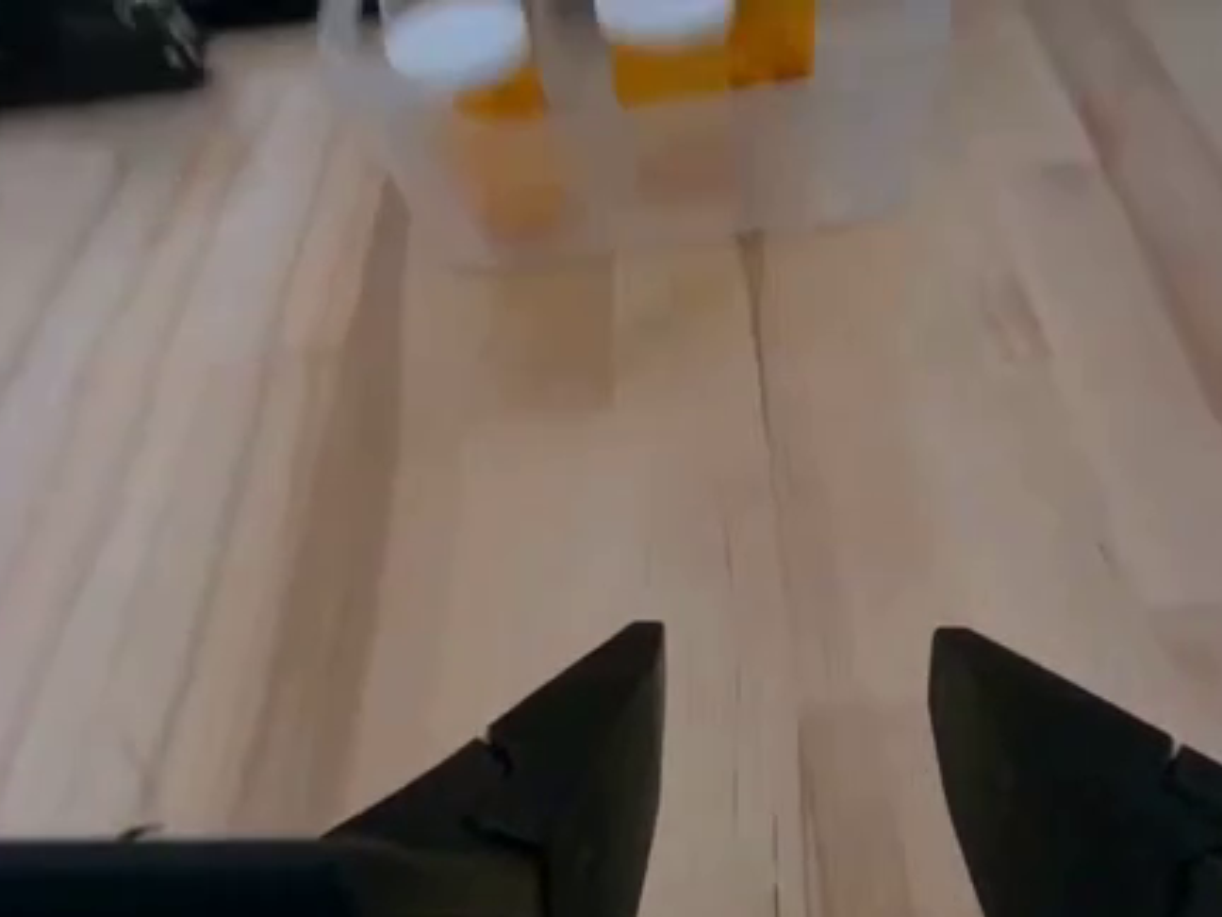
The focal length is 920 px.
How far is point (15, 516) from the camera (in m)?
0.272
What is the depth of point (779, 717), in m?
0.224
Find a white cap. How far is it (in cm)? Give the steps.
Location: (456, 41)
Edges: (386, 46), (527, 46)
Apparent size = 527 − 386 = 141 px
Actual size ≈ 4.3 cm
Distance from the camera = focal length × actual size ÷ apparent size = 920 × 4.3 ÷ 141 = 28.1 cm
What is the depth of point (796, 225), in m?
0.327
